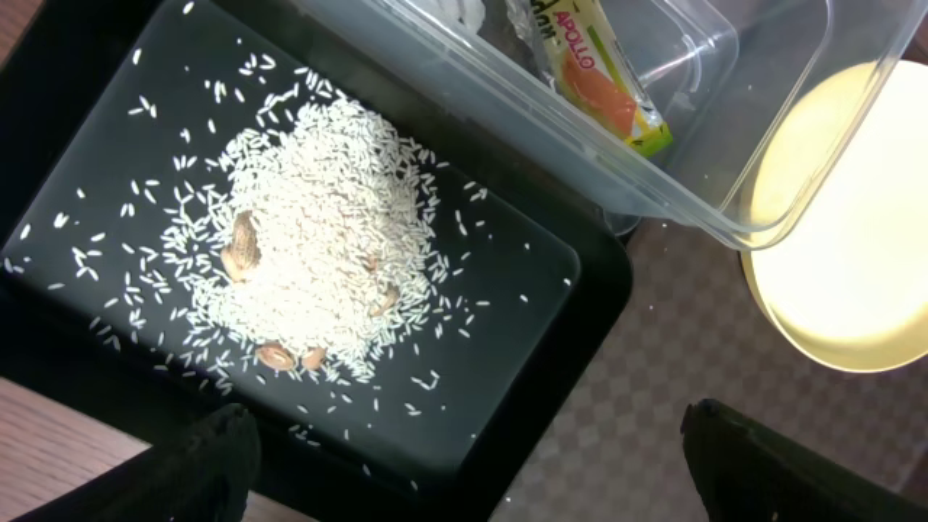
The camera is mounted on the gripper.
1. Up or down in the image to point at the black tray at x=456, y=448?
down
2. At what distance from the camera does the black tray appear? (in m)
about 0.267 metres
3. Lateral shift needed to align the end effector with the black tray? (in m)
left by 0.006 metres
